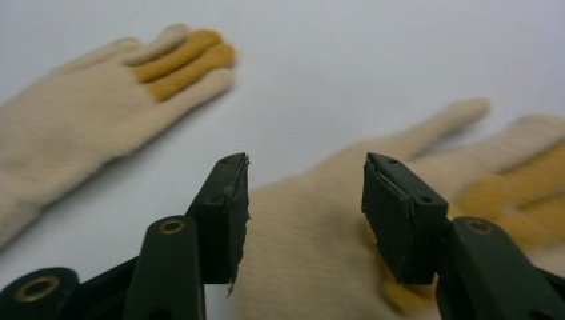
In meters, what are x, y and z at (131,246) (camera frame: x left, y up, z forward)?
(0.078, -0.045, 0.149)

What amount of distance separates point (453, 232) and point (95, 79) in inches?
7.55

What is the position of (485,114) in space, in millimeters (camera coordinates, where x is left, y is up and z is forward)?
(-111, 25, 157)

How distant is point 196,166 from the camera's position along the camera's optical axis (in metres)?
0.17

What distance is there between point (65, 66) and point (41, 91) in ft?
0.11

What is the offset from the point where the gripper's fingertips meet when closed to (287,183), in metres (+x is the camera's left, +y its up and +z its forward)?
(0.006, -0.005, 0.027)

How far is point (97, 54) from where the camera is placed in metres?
0.19

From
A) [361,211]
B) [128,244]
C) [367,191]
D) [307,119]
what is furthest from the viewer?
[307,119]

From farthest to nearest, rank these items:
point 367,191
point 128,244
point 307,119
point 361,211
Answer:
point 307,119 > point 128,244 > point 361,211 > point 367,191

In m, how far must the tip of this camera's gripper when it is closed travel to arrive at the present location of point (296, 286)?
0.04

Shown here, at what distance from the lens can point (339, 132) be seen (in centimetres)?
17.3

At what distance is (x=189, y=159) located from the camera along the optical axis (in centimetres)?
17.1

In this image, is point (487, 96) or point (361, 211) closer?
point (361, 211)

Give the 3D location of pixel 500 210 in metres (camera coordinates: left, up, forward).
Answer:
(-0.099, -0.023, 0.130)

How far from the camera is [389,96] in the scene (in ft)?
0.61

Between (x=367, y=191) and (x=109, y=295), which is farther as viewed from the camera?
(x=367, y=191)

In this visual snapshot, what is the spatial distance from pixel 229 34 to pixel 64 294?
0.21 m

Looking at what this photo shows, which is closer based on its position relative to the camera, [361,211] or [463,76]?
[361,211]

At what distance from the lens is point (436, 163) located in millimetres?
144

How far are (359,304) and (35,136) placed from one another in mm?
177

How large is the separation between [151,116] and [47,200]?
6.8cm

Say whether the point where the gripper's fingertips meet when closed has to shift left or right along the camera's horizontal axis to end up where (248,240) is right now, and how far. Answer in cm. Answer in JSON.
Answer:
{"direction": "left", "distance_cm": 2.3}

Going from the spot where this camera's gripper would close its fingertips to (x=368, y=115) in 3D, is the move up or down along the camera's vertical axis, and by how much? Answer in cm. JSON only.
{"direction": "up", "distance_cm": 3.4}

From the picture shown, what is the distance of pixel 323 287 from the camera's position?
0.382 ft

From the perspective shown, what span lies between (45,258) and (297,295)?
0.13 m

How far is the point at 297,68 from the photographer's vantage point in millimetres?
200

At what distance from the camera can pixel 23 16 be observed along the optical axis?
244 mm
